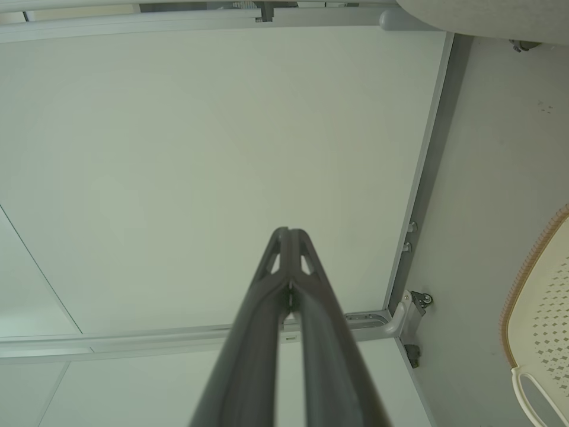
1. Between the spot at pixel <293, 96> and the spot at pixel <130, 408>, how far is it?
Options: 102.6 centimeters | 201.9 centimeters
102.6 centimeters
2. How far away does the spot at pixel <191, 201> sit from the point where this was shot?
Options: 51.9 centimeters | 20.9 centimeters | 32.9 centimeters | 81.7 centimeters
81.7 centimeters
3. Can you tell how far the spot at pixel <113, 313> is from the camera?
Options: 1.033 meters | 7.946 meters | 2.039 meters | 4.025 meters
1.033 meters
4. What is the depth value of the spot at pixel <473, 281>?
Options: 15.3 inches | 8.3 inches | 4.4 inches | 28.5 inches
28.5 inches
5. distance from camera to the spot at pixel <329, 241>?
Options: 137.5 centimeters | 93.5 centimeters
93.5 centimeters
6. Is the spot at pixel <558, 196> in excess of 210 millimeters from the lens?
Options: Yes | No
Yes
